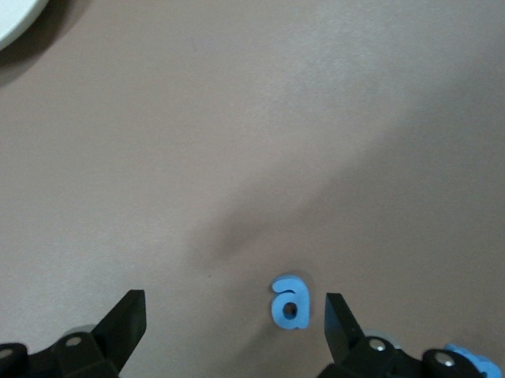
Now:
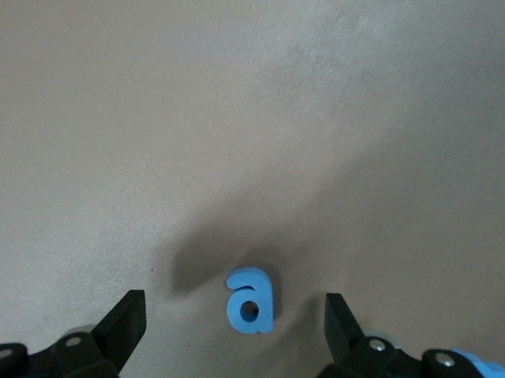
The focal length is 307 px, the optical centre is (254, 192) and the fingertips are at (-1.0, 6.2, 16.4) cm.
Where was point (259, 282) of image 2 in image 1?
[298, 286]
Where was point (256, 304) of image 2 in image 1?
[295, 305]
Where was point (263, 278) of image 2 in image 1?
[301, 283]
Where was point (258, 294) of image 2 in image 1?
[297, 296]
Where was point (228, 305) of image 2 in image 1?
[273, 306]
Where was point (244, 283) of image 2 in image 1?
[286, 287]
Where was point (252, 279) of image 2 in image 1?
[292, 284]
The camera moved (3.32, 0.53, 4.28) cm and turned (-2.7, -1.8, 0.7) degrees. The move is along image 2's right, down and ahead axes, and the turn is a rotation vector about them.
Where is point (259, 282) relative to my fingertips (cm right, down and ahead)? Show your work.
Same point in image 1: (298, 286)
Lens distortion: small
Without the rotation = (298, 286) rotated by (2.7, 1.8, -0.7) degrees = (308, 270)
Shift in x = 308 - 259 = 49 px
Pixels from centre = 308 - 254 = 54 px
Depth = (focal length * move right - pixels from centre * move ahead) / shift = (307 * 3.32 - 54 * 4.28) / 49 = (1019.24 - 231.12) / 49 = 788.12 / 49 = 16.1 cm
Right of the camera = (x - centre x) * depth / focal length = (259 - 254) * 16.1 / 307 = 0.3 cm
Down from the camera = (y - centre y) * depth / focal length = (282 - 192) * 16.1 / 307 = 4.7 cm
From the fingertips = (right, down, depth) - fingertips = (0.3, 4.7, 16.1) - (-1.0, 6.2, 16.4) = (1.3, -1.5, -0.3) cm
If I closed now, would that point be between the fingertips? maybe
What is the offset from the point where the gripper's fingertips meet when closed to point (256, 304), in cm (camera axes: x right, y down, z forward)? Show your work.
Same point in image 1: (295, 305)
Lens distortion: small
Without the rotation = (295, 305) rotated by (2.7, 1.8, -0.7) degrees = (305, 289)
Shift in x = 305 - 256 = 49 px
Pixels from centre = 305 - 254 = 51 px
Depth = (focal length * move right - pixels from centre * move ahead) / shift = (307 * 3.32 - 51 * 4.28) / 49 = (1019.24 - 218.28) / 49 = 800.96 / 49 = 16.3 cm
Right of the camera = (x - centre x) * depth / focal length = (256 - 254) * 16.3 / 307 = 0.1 cm
Down from the camera = (y - centre y) * depth / focal length = (304 - 192) * 16.3 / 307 = 5.9 cm
From the fingertips = (right, down, depth) - fingertips = (0.1, 5.9, 16.3) - (-1.0, 6.2, 16.4) = (1.1, -0.3, -0.1) cm
If I closed now, would that point be between the fingertips? yes
